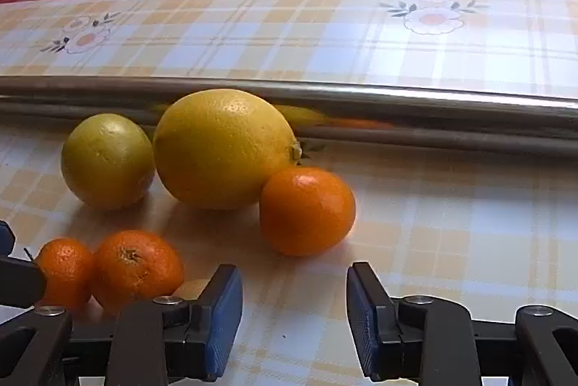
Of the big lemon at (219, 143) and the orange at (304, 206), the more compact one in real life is the orange.
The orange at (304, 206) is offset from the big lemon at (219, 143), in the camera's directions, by 3 centimetres right, 2 centimetres down and 1 centimetre back.
